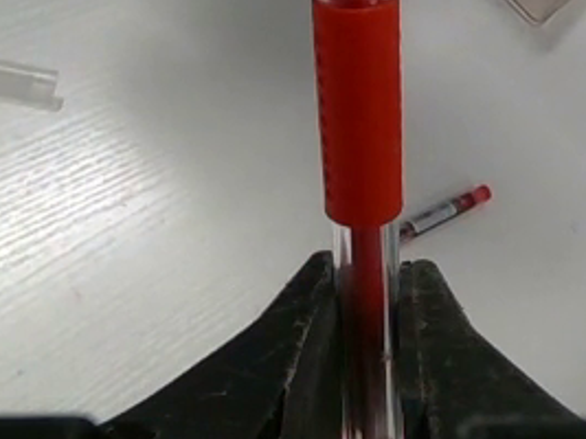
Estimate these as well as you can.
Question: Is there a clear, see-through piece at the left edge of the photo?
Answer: Yes, there is.

Question: Check whether the distance from the camera to the red pen located at (358, 80) exceeds 7.2 centimetres. True or false?
Answer: True.

Question: How far back from pixel (363, 200) is pixel (299, 148) along the optical axis?
Answer: Close to 32.2 centimetres.

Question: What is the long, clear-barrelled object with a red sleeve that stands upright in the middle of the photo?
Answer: It looks like a pen.

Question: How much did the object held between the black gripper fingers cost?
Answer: Can't tell from the photo.

Question: What distance separates pixel (176, 104) from the camera?
Answer: Pixel (176, 104) sits about 41.8 centimetres away.

Question: How far is it from pixel (176, 104) over to the red pen located at (358, 80)?
Answer: It's about 32.4 centimetres.

